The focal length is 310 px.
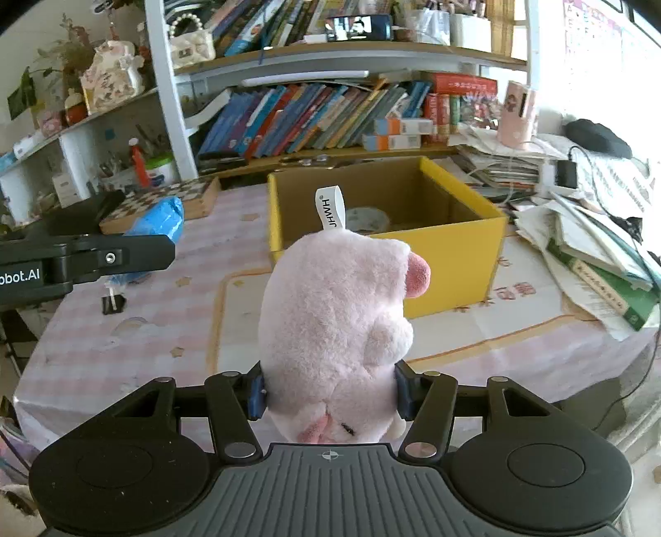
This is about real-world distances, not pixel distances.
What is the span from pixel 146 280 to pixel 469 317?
0.482m

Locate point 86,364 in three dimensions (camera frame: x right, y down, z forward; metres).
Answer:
(-0.334, 0.106, 0.311)

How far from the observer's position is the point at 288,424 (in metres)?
0.102

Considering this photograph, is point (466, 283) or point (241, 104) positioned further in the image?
point (241, 104)

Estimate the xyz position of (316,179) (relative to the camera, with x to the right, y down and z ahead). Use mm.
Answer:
(-23, -154, 428)

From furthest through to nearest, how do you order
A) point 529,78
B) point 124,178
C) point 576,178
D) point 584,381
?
point 124,178 → point 529,78 → point 576,178 → point 584,381

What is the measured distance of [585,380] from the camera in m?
0.260

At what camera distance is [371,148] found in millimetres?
733

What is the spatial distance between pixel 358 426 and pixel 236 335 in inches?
10.62

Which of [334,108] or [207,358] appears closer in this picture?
[207,358]

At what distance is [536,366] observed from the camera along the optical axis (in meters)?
0.272

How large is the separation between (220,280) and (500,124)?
2.324 ft

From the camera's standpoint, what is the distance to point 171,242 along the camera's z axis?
0.479 feet

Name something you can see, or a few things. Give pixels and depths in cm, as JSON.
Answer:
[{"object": "pink checked cloth", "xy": [124, 343], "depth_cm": 33.9}, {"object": "open box", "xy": [455, 256], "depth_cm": 29.4}, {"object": "black binder clip", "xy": [112, 304], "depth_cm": 38.7}, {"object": "blue packet", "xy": [159, 221], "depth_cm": 14.9}, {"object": "pink plush pig", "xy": [335, 331], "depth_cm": 10.4}]

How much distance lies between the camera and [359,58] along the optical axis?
683 mm

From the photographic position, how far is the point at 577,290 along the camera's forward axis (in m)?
0.333

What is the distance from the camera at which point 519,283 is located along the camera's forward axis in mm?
366

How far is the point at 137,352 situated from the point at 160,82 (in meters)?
0.598
